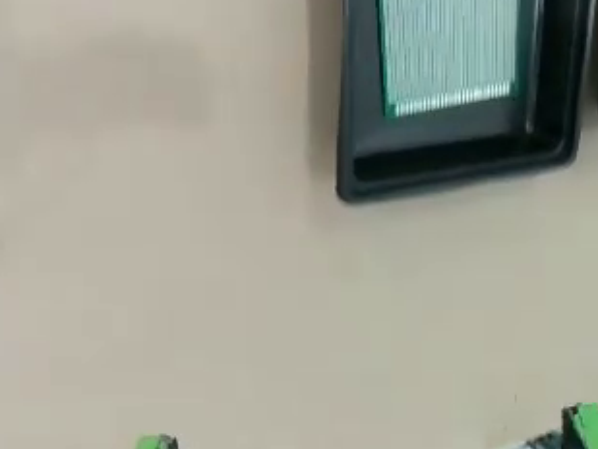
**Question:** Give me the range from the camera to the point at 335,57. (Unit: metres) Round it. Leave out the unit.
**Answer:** 0.32

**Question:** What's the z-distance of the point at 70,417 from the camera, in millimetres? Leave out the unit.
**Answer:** 351

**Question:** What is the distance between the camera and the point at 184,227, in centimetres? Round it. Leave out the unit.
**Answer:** 33

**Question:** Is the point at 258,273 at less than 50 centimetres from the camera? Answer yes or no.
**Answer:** yes

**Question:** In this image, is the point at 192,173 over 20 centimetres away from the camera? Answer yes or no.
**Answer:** yes

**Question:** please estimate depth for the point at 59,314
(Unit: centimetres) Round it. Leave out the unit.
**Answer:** 33

